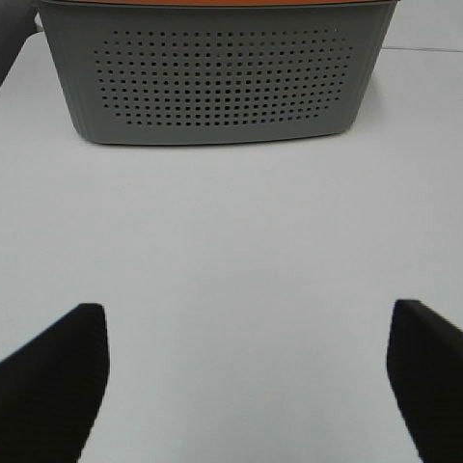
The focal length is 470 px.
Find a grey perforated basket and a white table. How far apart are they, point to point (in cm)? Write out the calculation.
Grey perforated basket: pixel (215, 87), depth ≈ 47.9 cm
White table: pixel (249, 251), depth ≈ 45.3 cm
Difference across the image ≈ 16.6 cm
Depth difference = 47.9 - 45.3 = 2.6 cm
Straight-line distance = √(difference across the image² + depth difference²) = √(16.6² + 2.6²) = 16.8 cm
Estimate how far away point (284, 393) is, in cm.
36.5
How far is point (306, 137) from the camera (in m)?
0.57
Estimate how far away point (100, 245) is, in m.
0.45
